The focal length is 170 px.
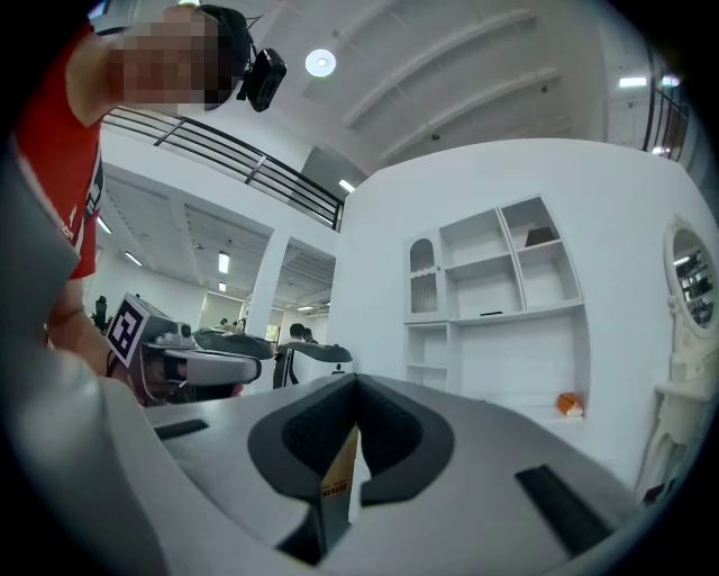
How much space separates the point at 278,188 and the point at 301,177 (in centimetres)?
37.7

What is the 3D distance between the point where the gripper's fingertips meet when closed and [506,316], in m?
0.90

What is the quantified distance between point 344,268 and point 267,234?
98.5cm

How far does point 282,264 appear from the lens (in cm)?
251.3

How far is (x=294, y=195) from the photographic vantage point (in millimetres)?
2107

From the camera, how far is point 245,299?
13.623ft

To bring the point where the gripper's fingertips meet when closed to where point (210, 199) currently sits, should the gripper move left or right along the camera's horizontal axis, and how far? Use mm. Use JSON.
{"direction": "left", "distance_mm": 1467}

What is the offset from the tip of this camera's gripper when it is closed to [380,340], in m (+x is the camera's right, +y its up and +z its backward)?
(0.174, -0.388, -1.243)

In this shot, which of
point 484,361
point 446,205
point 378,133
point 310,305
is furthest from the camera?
point 310,305

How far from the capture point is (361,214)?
2.07 meters

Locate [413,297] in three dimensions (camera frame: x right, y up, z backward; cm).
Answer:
(33.9, -6.9, -103.4)

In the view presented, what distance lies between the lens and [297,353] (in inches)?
46.07

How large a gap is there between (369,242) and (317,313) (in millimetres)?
3581

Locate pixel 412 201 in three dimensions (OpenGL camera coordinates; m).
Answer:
(0.521, 0.834, -1.529)

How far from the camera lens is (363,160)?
9.468 ft

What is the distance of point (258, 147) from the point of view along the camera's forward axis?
1769 millimetres

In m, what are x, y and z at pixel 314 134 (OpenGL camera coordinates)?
(-0.767, 2.544, -2.220)

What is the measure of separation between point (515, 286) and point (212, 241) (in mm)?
3445

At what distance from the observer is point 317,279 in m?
3.04

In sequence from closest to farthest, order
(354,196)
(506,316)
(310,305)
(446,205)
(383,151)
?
(506,316)
(446,205)
(354,196)
(383,151)
(310,305)

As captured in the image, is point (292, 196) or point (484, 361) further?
point (292, 196)

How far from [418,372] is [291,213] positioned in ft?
6.55

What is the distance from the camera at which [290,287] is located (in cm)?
349.1

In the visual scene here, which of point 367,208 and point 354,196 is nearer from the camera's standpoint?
point 367,208

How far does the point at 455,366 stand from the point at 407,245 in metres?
0.83

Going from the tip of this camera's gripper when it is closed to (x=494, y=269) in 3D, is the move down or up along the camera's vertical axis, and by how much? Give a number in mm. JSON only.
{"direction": "up", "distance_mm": 153}
